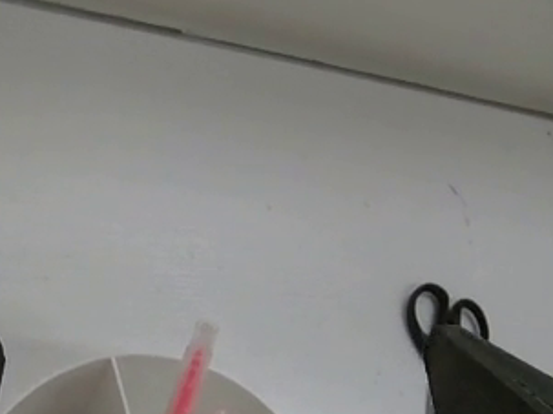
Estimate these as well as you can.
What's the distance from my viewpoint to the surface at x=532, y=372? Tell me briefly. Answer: In this image, the depth of the surface at x=532, y=372 is roughly 11.1 cm.
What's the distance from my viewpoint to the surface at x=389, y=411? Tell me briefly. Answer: In this image, the depth of the surface at x=389, y=411 is roughly 44.5 cm.
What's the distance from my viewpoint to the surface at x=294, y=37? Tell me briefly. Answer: In this image, the depth of the surface at x=294, y=37 is roughly 63.8 cm.
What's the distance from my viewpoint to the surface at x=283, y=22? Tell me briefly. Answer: In this image, the depth of the surface at x=283, y=22 is roughly 62.4 cm.
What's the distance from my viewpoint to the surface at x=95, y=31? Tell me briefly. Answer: In this image, the depth of the surface at x=95, y=31 is roughly 55.1 cm.
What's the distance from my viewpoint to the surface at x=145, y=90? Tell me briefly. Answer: In this image, the depth of the surface at x=145, y=90 is roughly 53.4 cm.
